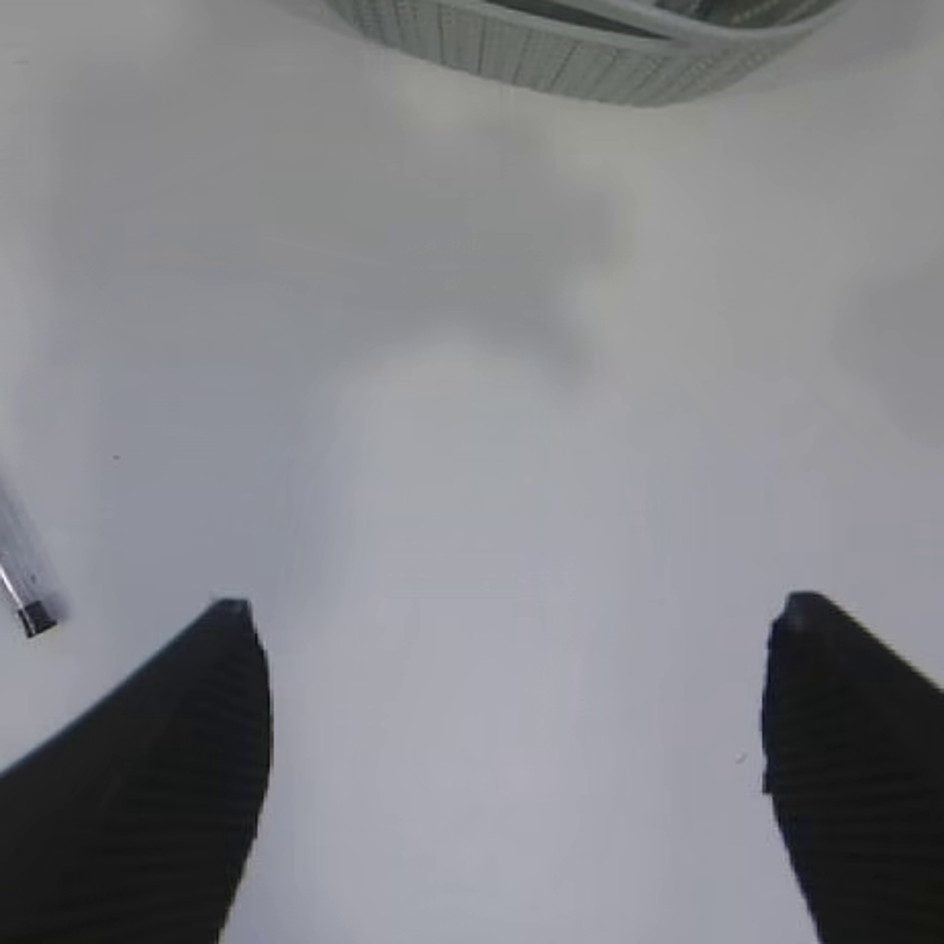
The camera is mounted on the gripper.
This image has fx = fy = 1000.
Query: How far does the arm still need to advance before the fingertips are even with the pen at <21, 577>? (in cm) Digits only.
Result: 14.8
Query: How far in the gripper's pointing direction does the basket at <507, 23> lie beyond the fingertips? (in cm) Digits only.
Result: 15.0
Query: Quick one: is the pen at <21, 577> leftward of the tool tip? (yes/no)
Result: Yes.
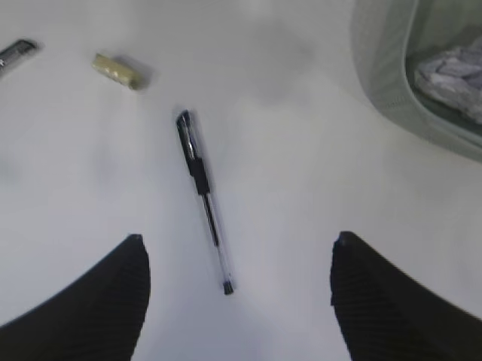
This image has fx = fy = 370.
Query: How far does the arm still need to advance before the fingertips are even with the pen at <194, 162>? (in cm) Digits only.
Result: 18.1
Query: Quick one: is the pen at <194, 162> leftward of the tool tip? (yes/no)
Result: Yes.
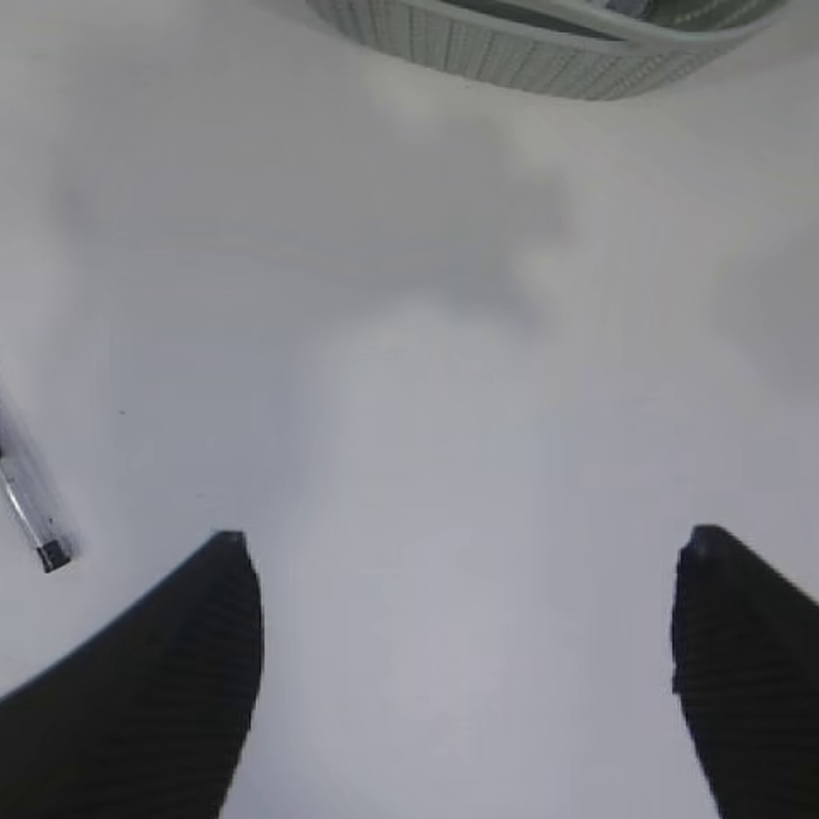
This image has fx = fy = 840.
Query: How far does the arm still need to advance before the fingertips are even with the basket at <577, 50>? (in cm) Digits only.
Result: 13.0
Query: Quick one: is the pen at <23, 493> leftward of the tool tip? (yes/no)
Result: Yes.
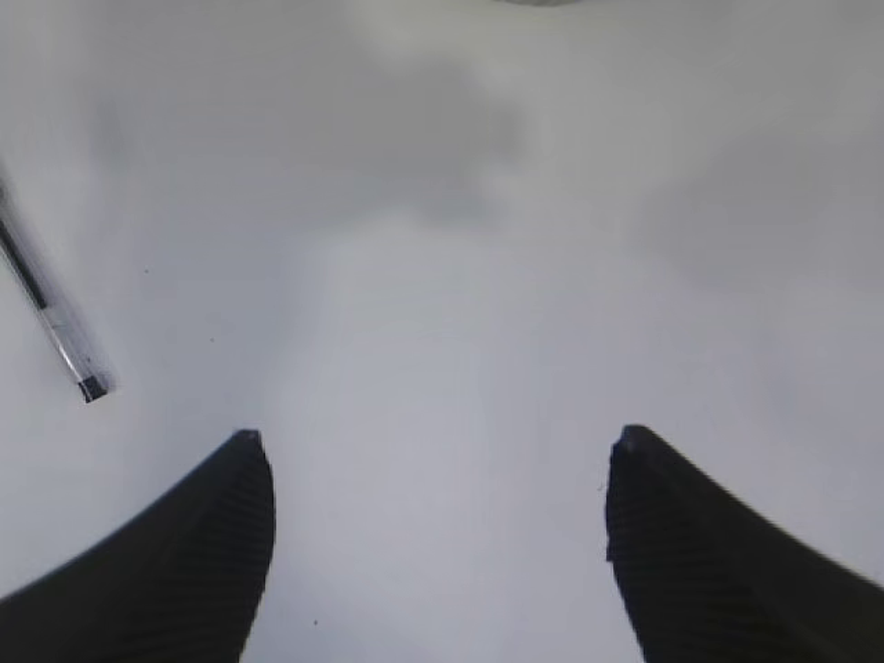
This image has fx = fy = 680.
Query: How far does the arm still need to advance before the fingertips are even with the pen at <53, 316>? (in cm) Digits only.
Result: 14.4
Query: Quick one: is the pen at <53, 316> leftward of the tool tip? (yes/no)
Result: Yes.
